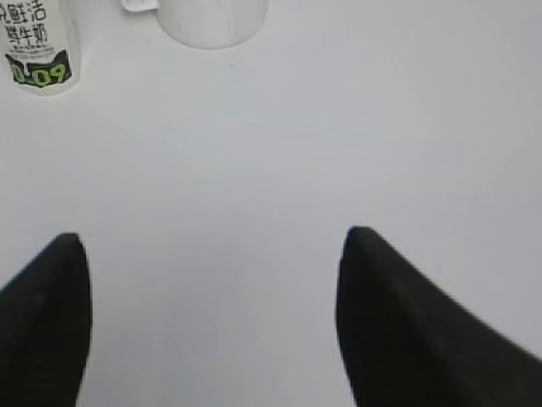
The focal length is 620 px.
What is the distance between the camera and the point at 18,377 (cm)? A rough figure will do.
~8 cm.
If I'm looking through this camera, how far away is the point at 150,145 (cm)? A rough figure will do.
~41 cm.
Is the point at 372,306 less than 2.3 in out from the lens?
No.
